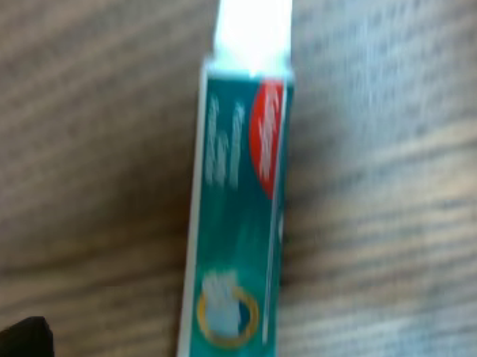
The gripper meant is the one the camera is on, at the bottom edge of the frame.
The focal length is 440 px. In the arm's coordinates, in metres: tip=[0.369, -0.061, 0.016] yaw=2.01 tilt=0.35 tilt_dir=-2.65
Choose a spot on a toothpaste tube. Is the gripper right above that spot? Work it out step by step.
Toothpaste tube: at (226, 348)
Spot straight below the gripper: (268, 324)
Offset right in the picture ≈ -0.010 m
Offset up in the picture ≈ -0.005 m
Picture right, in the arm's axes = (cos(yaw), sin(yaw)) = (cos(2.01), sin(2.01)) = (-0.425, 0.905)
Picture up, in the arm's axes = (-sin(yaw), cos(yaw)) = (-0.905, -0.425)
Move = offset right × picture right + offset up × picture up = -0.010 × (-0.425, 0.905) + (-0.005) × (-0.905, -0.425) = (0.009, -0.007) m
New position = tip + move = (0.369, -0.061) + (0.009, -0.007) = (0.378, -0.068) m
Length of the move = √(0.009² + (-0.007)²) = 0.011 m
Lined up (within 0.02 m)? 0.011 < 0.02, so yes
